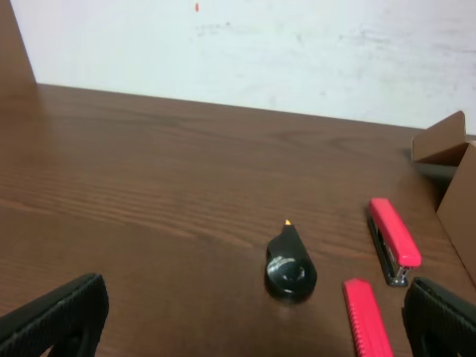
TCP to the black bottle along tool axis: 145 mm
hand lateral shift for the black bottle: 32 mm right
